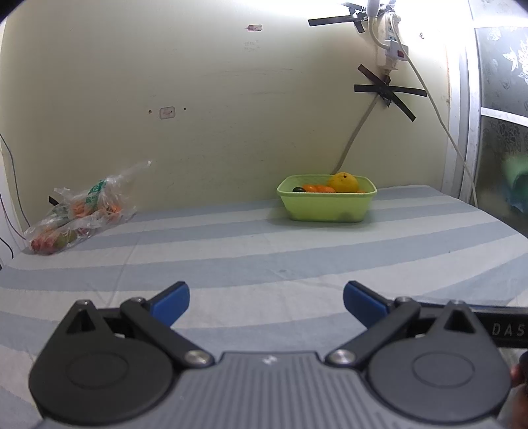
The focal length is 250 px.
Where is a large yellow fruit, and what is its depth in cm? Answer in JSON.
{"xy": [343, 182], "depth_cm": 46.4}
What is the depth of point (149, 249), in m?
0.357
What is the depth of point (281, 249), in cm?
34.1
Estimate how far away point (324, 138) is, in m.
0.524
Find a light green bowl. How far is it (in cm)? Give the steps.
Location: (303, 206)
Opposite edges: (280, 196), (371, 199)
Size in pixels = √((371 - 280)² + (199 - 196)²) = 91 px
Actual size ≈ 15.1 cm
Distance = focal length · actual size / size in pixels = 250 · 15.1 / 91 = 41.5 cm
